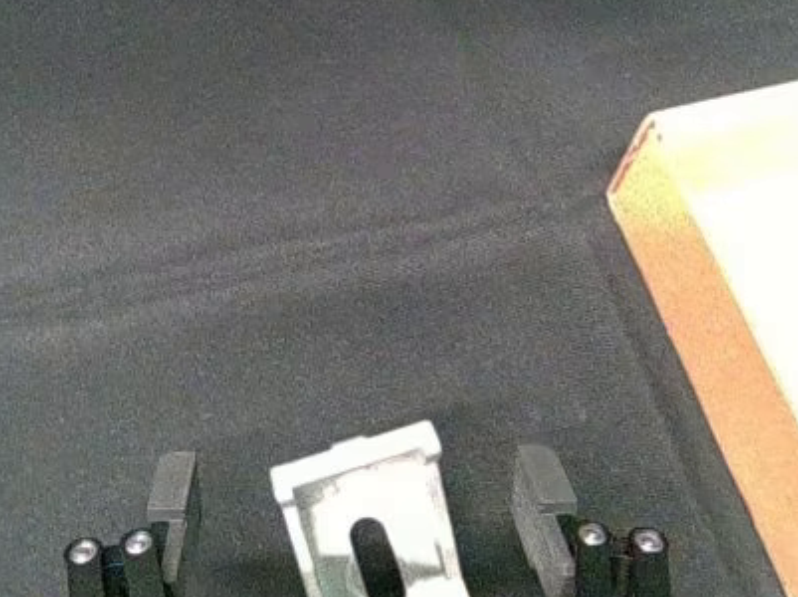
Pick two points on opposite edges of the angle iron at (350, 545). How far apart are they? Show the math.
Actual size ≈ 3.5 cm
Edge pixels: (296, 557), (450, 525)
Size in pixels = √((450 - 296)² + (557 - 525)²) = 157 px
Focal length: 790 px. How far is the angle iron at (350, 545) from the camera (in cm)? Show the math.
Depth = focal length × actual size / size in pixels = 790 × 3.5 / 157 = 17.6 cm
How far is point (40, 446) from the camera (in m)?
0.204
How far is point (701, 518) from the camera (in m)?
0.188
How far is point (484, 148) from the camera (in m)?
0.241
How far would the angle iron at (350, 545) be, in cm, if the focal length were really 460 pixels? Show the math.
Depth = focal length × actual size / size in pixels = 460 × 3.5 / 157 = 10.3 cm
